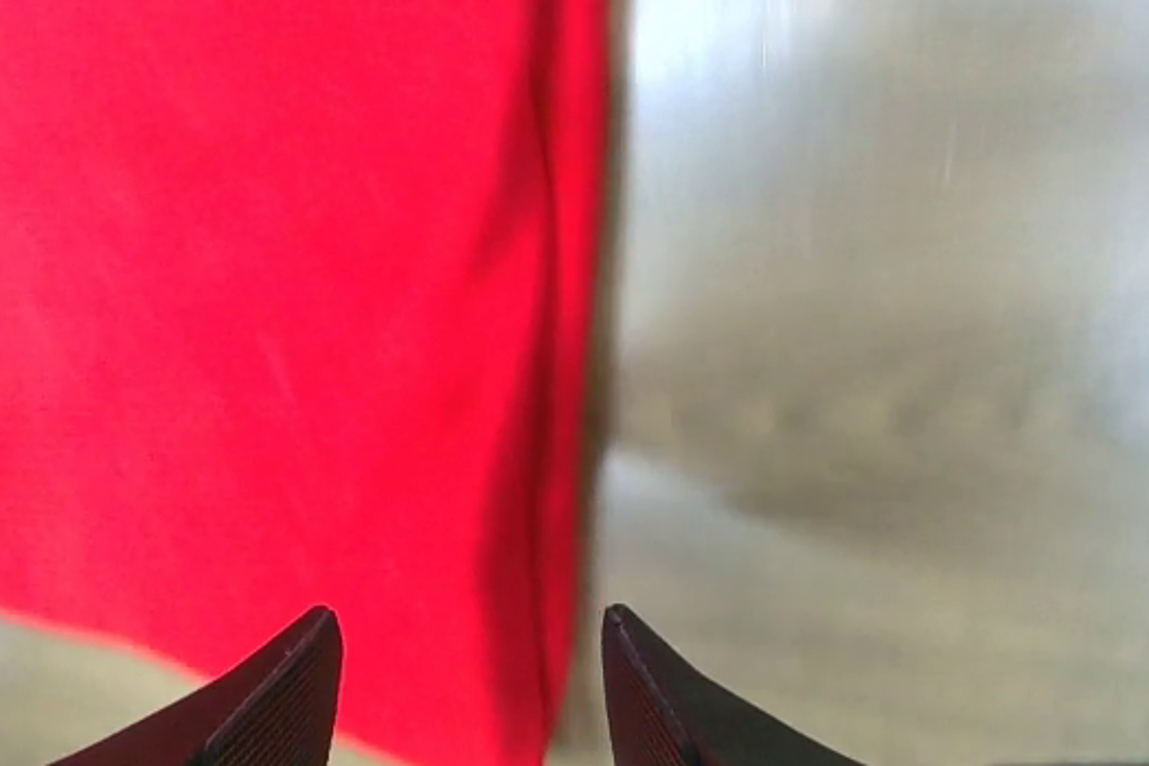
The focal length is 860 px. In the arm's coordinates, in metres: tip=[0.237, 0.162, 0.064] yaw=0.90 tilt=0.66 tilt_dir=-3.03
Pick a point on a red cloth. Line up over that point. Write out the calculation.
Red cloth: pixel (215, 262)
Where the gripper would land: (568, 529)
Error right in the picture ≈ -0.084 m
Error up in the picture ≈ 0.052 m
Picture right, in the arm's axes = (cos(yaw), sin(yaw)) = (cos(0.90), sin(0.90)) = (0.622, 0.783)
Picture up, in the arm's axes = (-sin(yaw), cos(yaw)) = (-0.783, 0.622)
Move = error right × picture right + error up × picture up = -0.084 × (0.622, 0.783) + 0.052 × (-0.783, 0.622) = (-0.093, -0.033) m
Goal = tip + move = (0.237, 0.162) + (-0.093, -0.033) = (0.144, 0.129) m
Length of the move = √((-0.093)² + (-0.033)²) = 0.099 m
Lined up already (within 0.02 m)? 0.099 ≥ 0.02, so no
